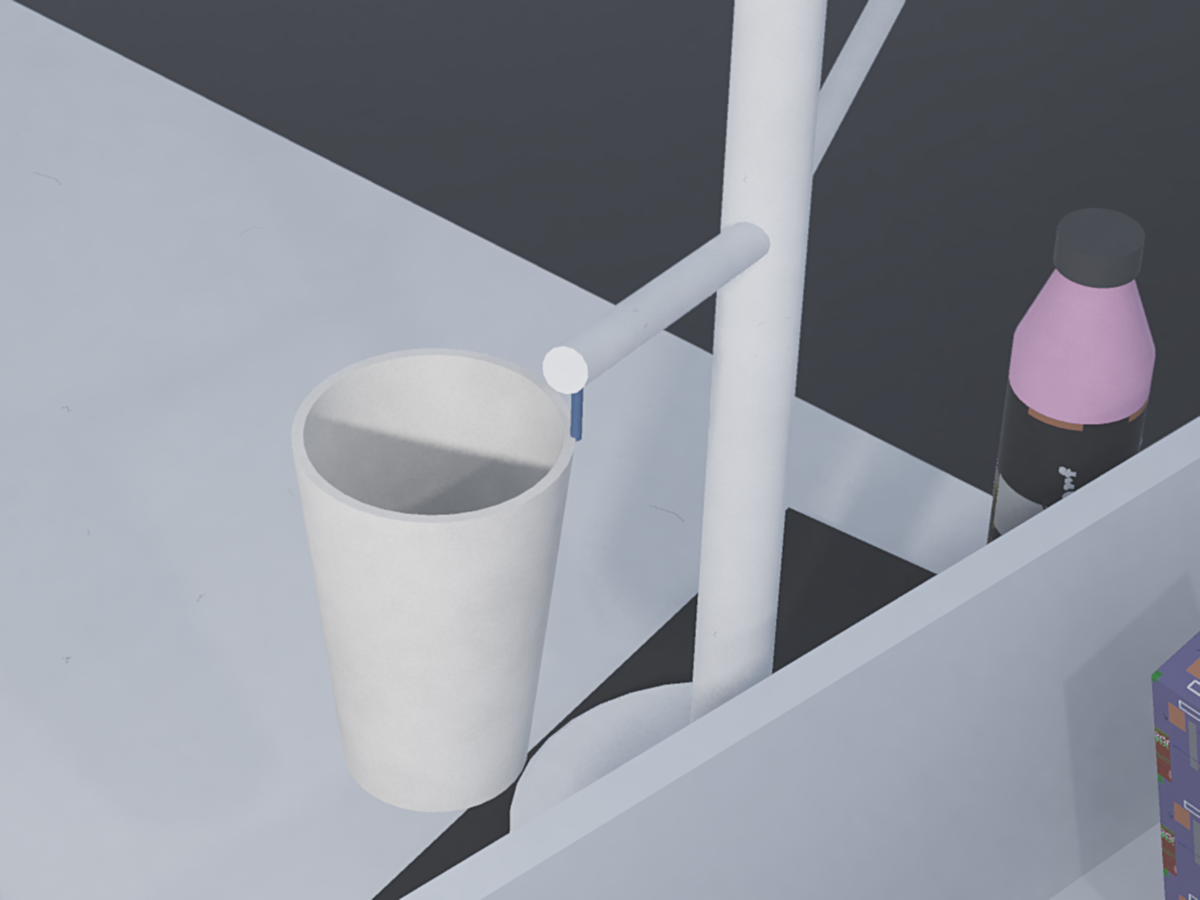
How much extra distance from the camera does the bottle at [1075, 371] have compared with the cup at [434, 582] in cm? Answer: The gap is 30 cm.
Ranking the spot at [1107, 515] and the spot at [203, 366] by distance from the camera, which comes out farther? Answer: The spot at [203, 366] is farther.
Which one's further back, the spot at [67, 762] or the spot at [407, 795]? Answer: The spot at [67, 762] sits farther back.
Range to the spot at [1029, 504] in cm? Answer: It's 118 cm away.
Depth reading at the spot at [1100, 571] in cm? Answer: I'd estimate 100 cm.
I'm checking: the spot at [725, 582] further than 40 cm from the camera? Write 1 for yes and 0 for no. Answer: 1
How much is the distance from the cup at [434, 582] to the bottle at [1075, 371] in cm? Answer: roughly 37 cm
